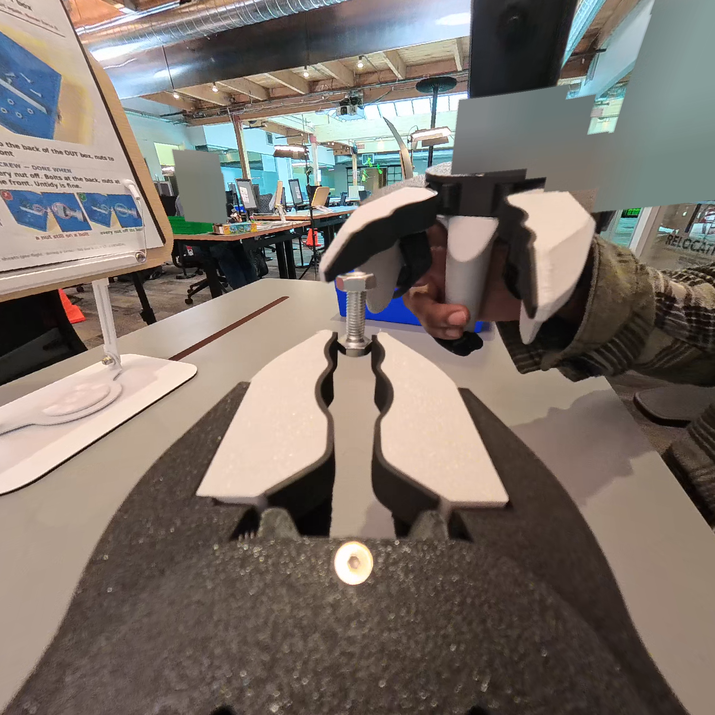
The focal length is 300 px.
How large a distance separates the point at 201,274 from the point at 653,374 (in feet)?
16.206

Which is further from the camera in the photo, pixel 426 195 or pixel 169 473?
pixel 426 195

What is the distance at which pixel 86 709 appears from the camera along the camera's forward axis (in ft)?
0.118

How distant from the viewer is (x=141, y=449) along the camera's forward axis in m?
0.294

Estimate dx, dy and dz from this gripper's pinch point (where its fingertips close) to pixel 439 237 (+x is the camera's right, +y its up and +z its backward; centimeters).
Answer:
(5.4, 6.8, -4.9)

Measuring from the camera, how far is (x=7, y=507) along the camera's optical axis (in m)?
0.240

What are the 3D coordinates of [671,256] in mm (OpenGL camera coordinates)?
(3300, 1058, -3152)

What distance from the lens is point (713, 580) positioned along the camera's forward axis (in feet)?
0.599

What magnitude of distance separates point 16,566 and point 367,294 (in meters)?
0.294

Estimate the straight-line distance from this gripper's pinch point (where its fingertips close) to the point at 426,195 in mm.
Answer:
85

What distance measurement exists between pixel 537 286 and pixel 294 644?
0.103 metres

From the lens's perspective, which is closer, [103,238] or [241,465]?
[241,465]

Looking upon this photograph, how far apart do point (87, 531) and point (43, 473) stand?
0.094 meters

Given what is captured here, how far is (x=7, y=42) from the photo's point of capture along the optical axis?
0.861ft

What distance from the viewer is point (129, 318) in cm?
279.1

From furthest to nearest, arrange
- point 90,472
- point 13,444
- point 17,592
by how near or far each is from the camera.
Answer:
point 13,444 > point 90,472 > point 17,592

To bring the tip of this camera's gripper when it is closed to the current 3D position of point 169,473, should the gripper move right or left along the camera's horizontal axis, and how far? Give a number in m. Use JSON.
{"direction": "left", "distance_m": 0.041}

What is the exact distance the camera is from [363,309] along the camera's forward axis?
120 millimetres

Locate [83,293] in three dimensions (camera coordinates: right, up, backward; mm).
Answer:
(-3268, 762, -3579)

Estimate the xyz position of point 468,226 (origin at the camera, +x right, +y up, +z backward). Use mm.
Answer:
(64, 76, -174)

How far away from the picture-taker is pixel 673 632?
16.2cm

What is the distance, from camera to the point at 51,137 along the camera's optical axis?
0.289 meters

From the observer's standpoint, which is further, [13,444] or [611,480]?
[13,444]

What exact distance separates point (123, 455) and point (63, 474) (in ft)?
0.148

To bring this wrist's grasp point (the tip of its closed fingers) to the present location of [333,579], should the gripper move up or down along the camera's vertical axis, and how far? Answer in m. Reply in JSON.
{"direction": "down", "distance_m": 0.045}

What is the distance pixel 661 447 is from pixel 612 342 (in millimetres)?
419

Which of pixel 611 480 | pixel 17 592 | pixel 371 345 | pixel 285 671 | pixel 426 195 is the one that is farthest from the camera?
pixel 611 480
